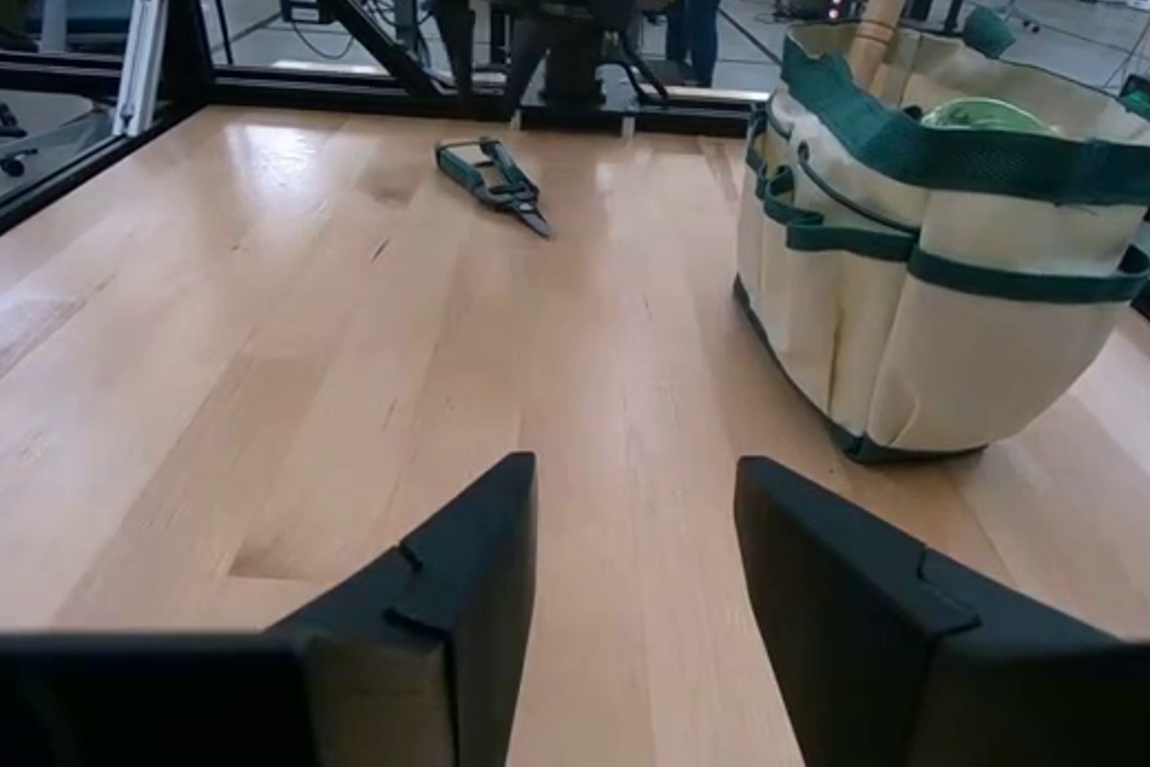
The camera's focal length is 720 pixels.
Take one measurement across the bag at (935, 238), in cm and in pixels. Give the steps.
Actual size ≈ 19.1 cm
Opposite edges: (857, 459), (999, 61)
Apparent size = sqrt((999 - 857)^2 + (459 - 61)^2) = 423 px
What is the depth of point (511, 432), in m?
0.317
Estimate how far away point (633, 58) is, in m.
0.667
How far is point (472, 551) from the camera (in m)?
0.074
